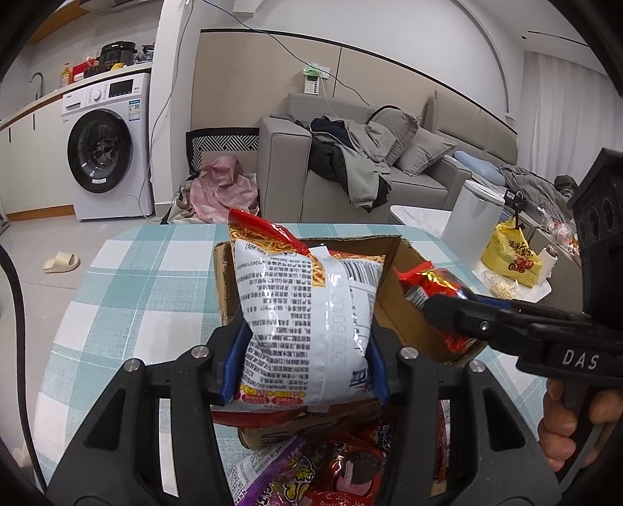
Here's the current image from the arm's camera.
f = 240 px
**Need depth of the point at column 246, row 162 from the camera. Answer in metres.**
2.113 metres

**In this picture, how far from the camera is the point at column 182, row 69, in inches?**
48.4 inches

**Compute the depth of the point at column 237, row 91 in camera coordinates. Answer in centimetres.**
177.1 centimetres

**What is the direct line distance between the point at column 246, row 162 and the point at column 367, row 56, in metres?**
1.632 metres

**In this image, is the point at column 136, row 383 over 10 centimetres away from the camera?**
no

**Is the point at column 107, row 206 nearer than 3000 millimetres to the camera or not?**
yes

